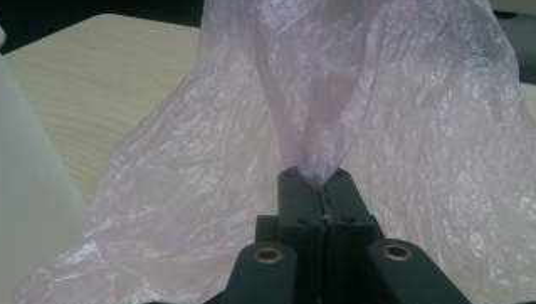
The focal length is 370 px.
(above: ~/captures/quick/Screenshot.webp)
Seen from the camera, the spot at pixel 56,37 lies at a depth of 570 mm.
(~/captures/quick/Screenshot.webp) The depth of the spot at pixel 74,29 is 588 mm.
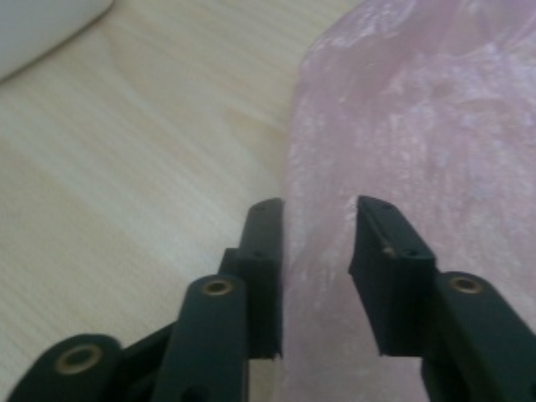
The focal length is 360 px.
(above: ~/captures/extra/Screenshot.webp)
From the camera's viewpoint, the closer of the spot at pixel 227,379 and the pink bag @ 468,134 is the spot at pixel 227,379.
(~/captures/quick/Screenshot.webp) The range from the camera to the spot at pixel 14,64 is 508 mm.
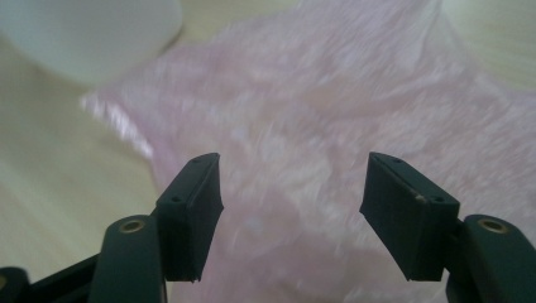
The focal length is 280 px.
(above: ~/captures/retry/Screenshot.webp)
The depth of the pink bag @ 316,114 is 180 mm.
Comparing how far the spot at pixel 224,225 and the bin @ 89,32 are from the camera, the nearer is the spot at pixel 224,225.
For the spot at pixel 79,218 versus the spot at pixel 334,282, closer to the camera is the spot at pixel 334,282.
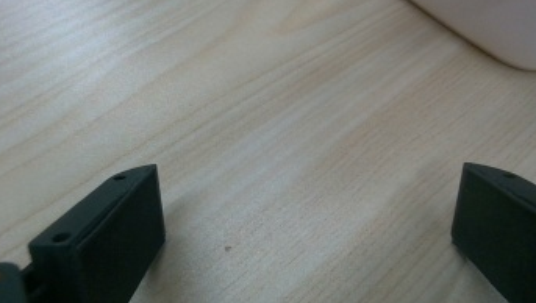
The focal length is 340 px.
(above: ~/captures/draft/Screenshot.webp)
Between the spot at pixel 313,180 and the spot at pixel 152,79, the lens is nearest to the spot at pixel 313,180.
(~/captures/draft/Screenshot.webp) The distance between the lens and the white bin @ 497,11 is 124 mm.
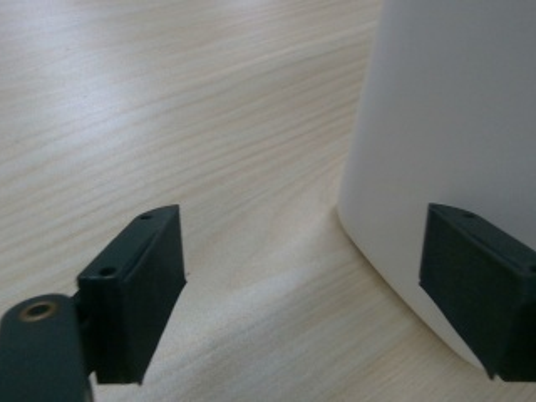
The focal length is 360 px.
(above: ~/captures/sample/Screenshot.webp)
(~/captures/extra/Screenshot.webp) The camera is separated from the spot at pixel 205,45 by 182 mm.
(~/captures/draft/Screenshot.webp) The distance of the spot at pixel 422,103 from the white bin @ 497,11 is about 46 mm.
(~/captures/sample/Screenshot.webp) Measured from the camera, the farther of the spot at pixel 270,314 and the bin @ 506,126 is the spot at pixel 270,314.
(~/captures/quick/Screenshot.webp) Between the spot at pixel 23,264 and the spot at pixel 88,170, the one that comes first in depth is the spot at pixel 23,264.
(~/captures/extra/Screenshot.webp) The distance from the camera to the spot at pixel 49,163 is 145 mm.
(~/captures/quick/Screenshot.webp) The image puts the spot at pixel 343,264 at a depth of 79 mm.
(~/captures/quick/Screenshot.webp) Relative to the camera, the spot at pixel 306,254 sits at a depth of 79 mm.
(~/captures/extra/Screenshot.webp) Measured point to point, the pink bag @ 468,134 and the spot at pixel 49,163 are 178 mm apart.
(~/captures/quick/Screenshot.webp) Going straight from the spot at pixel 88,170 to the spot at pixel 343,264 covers 304 mm.
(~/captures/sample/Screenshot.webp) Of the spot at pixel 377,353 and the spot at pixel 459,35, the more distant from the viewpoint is the spot at pixel 377,353.
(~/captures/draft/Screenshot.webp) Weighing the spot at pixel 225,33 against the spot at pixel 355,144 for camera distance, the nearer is the spot at pixel 355,144.
